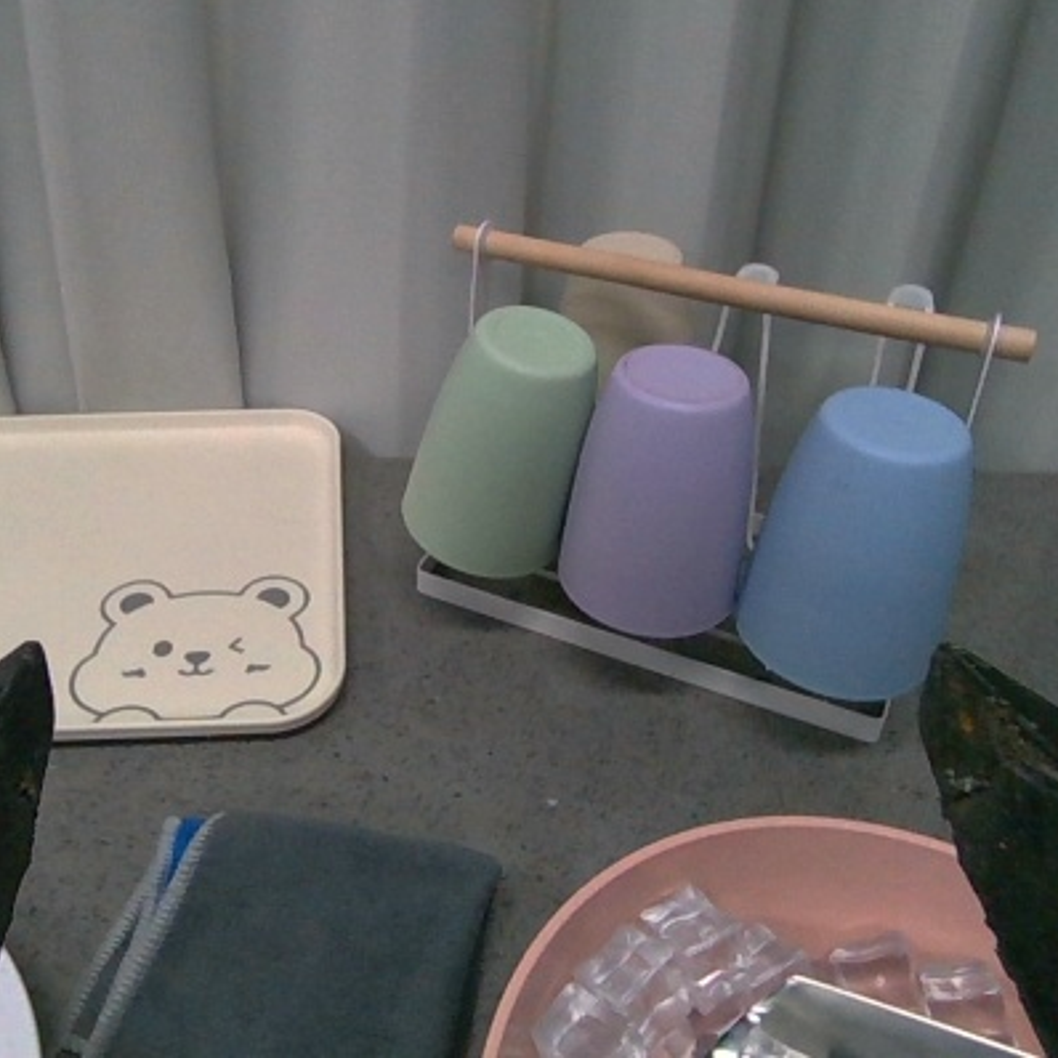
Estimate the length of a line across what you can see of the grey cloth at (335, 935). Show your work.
Actual size ≈ 13.2 cm
Edges: (110, 935), (479, 935)
Size in the image = 479 − 110 = 369 px
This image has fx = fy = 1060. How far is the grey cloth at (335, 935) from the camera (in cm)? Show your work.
Depth = focal length × actual size ÷ size in the image = 1060 × 13.2 ÷ 369 = 37.9 cm
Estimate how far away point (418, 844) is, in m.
0.398
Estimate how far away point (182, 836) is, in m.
0.401
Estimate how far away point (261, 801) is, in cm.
43.7
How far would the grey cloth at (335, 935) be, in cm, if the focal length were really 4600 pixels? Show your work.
Depth = focal length × actual size ÷ size in the image = 4600 × 13.2 ÷ 369 = 164.6 cm
